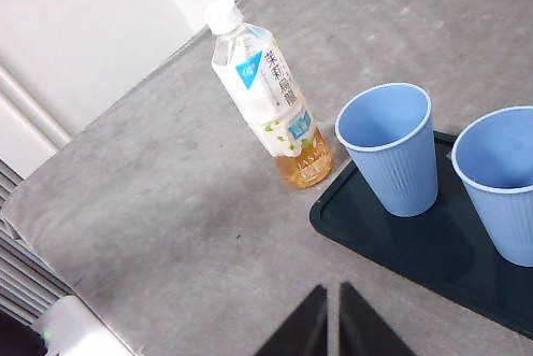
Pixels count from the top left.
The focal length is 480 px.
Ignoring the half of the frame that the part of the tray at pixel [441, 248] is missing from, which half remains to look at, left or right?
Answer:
right
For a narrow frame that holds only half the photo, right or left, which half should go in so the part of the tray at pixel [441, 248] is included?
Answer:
right
